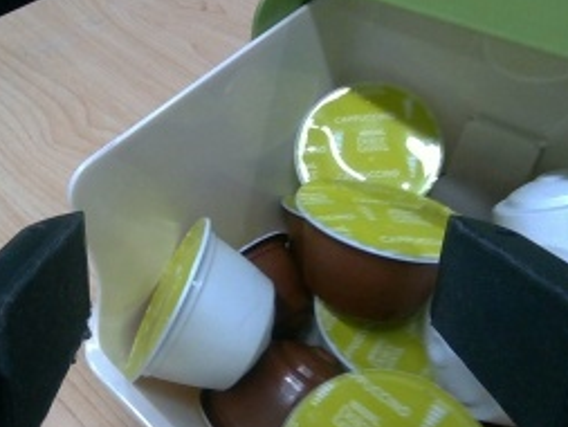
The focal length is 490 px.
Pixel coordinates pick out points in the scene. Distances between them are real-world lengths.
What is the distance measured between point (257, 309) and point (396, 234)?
43 millimetres

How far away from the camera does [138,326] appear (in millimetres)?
160

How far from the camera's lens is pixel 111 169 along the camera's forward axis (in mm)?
127

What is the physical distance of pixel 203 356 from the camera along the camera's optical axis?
12.8 cm

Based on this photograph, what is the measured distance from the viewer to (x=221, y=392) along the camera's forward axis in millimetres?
145

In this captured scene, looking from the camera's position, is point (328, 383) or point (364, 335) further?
point (364, 335)

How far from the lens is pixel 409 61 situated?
0.600ft

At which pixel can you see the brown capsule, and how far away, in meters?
(367, 259), 0.135 meters

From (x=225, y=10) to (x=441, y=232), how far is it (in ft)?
1.070

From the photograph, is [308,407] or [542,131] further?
[542,131]

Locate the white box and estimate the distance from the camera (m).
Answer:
(187, 156), 0.150 m

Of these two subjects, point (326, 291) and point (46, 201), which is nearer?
point (326, 291)

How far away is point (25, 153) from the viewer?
0.939 ft

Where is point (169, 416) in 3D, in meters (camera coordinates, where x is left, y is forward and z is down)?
(0.032, 0.132, 0.057)

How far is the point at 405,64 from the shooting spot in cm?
18.4

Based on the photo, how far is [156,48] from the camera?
366 millimetres

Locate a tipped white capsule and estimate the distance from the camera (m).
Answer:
(216, 315), 0.128 m

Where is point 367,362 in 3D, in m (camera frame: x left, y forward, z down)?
(-0.025, 0.156, 0.046)

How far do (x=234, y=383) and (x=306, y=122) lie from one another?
102 mm

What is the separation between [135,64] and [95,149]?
9.5cm
